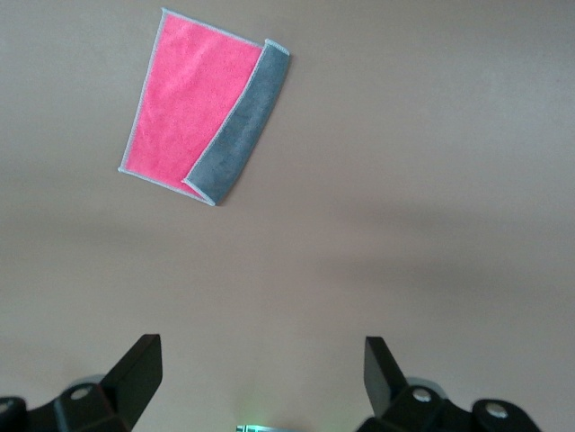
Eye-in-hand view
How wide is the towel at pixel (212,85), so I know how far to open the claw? 183mm.
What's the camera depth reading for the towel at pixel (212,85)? 502mm.
